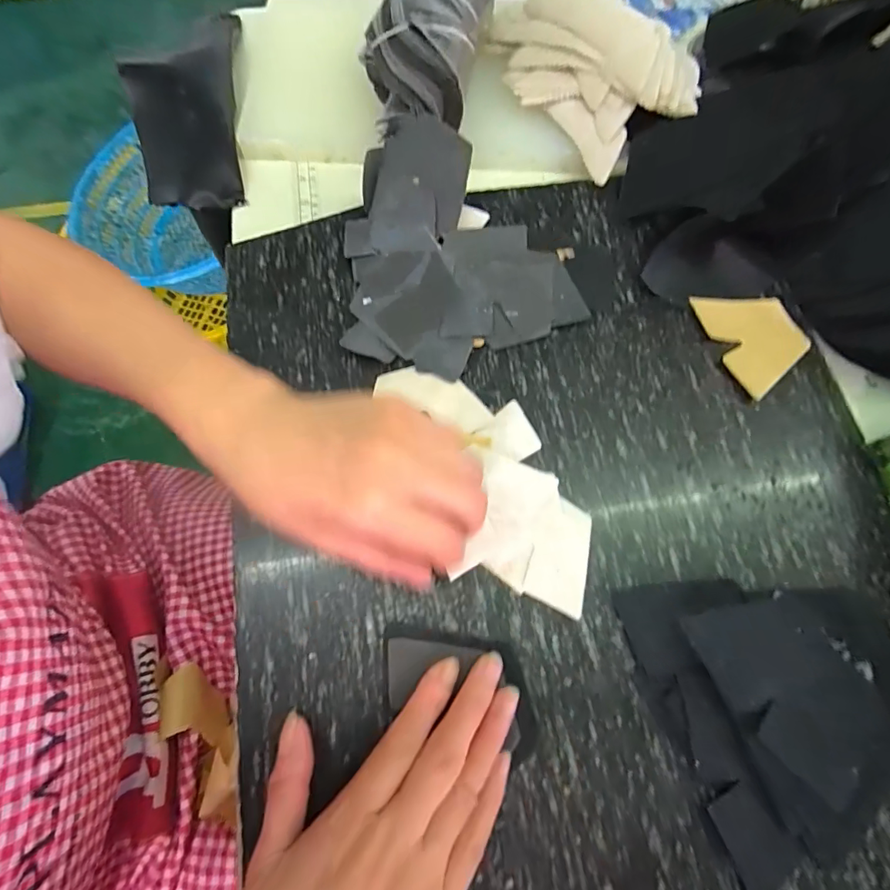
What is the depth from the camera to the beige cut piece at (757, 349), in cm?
31.2
